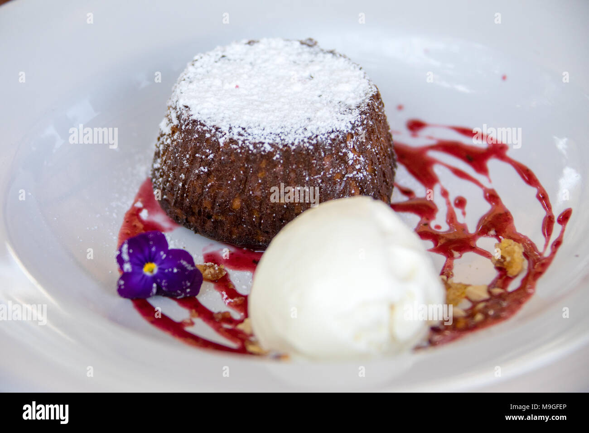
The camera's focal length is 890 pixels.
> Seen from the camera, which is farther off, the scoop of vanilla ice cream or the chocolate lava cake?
the chocolate lava cake
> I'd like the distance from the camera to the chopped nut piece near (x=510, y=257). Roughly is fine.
27 centimeters
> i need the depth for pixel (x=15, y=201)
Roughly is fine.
28 centimeters
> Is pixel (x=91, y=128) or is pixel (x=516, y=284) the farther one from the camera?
pixel (x=91, y=128)
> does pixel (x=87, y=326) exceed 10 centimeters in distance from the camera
yes
